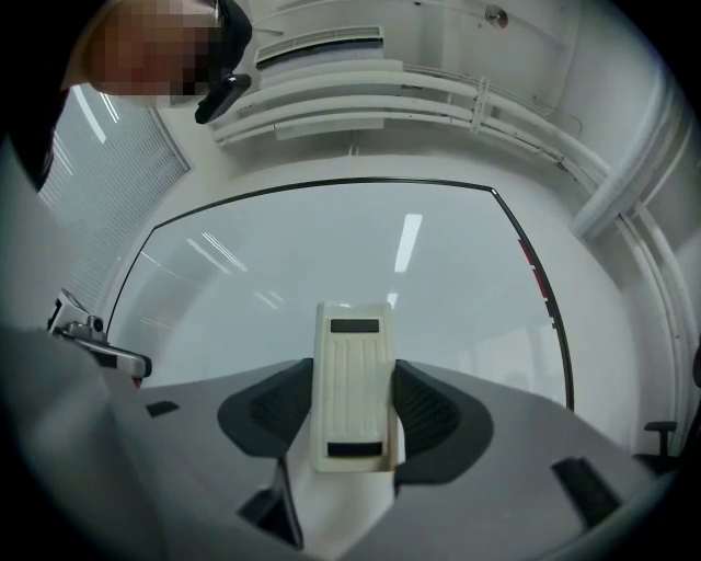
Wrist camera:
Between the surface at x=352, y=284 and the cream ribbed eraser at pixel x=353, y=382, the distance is 143 mm.
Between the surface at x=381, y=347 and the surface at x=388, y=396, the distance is 32 mm.
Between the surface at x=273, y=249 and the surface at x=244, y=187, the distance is 1098 mm.
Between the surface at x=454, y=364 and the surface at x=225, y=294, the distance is 343 mm.
